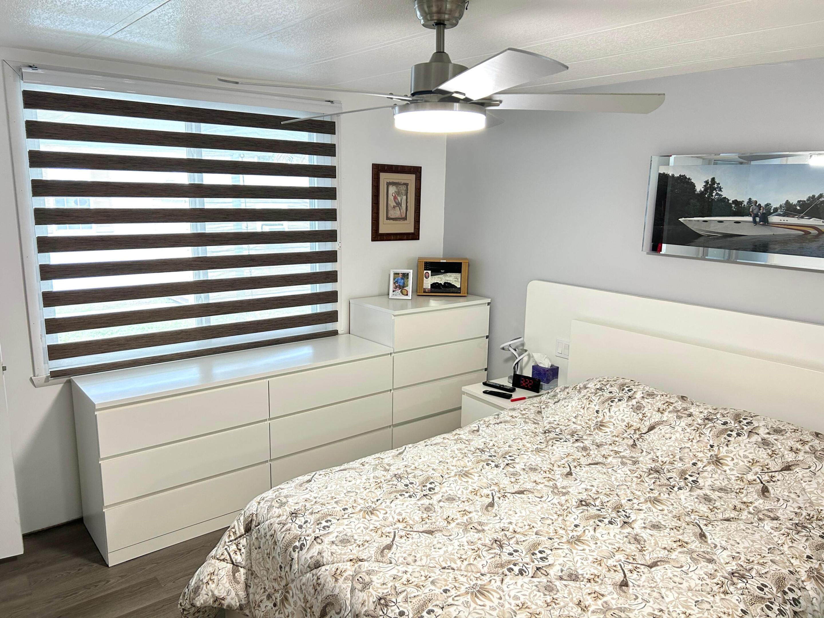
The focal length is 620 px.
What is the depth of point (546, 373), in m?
3.658
